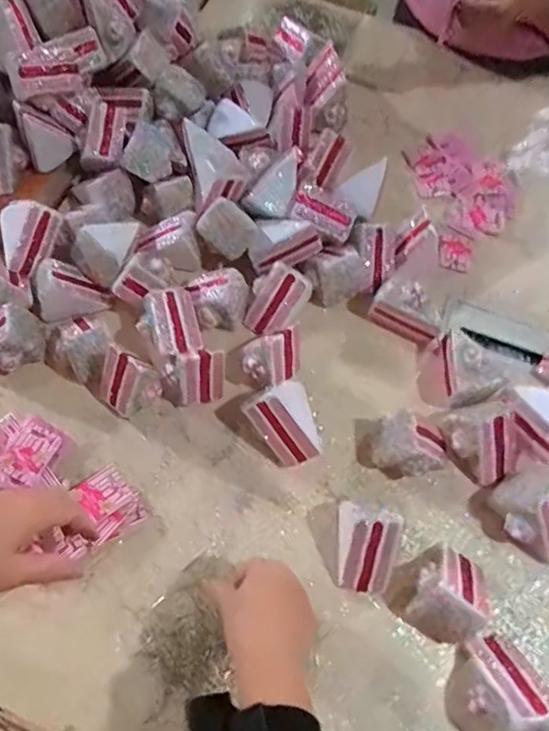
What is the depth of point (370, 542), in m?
0.505
